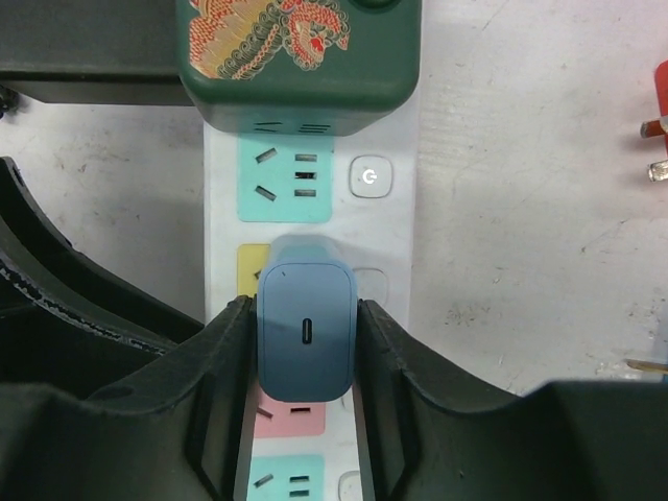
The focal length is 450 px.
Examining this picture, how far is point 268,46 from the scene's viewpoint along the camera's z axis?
0.098 m

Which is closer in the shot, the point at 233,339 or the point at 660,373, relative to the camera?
the point at 233,339

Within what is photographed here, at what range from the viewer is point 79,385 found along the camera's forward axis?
13.3 cm

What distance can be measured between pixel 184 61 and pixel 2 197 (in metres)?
0.094

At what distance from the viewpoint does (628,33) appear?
0.582 feet

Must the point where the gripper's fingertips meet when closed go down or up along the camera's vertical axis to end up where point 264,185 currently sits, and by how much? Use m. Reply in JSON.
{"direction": "up", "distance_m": 0.041}

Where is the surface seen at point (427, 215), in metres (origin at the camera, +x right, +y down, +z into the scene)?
(0.040, -0.015, 0.198)

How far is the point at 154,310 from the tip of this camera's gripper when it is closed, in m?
0.066

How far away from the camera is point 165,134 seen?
0.697 ft

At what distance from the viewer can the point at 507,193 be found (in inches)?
7.57

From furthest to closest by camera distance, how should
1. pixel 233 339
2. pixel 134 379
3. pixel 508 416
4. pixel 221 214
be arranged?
pixel 221 214
pixel 233 339
pixel 134 379
pixel 508 416

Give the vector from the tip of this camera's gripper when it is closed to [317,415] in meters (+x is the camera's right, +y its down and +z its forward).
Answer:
(0.003, 0.049, 0.034)

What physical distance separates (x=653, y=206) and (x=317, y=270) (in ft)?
0.480

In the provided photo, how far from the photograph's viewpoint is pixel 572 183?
18.8 centimetres

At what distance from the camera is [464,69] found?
0.188m

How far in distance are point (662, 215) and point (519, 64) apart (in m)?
0.083

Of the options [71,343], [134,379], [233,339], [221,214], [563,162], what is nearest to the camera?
[134,379]

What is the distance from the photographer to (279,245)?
149 millimetres

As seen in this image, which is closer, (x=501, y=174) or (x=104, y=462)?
(x=104, y=462)

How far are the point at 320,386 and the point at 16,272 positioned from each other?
0.087 meters

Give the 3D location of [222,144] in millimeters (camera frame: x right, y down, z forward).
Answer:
(-39, -37, 155)

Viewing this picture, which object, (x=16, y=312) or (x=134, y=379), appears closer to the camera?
(x=134, y=379)

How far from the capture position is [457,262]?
0.199 meters

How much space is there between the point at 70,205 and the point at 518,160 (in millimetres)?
215

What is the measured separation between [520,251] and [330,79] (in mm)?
129

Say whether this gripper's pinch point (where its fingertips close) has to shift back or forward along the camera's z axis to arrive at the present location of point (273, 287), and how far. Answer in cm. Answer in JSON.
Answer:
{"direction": "back", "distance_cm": 2.4}

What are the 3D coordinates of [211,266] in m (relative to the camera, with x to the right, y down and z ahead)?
(-0.044, 0.006, 0.162)
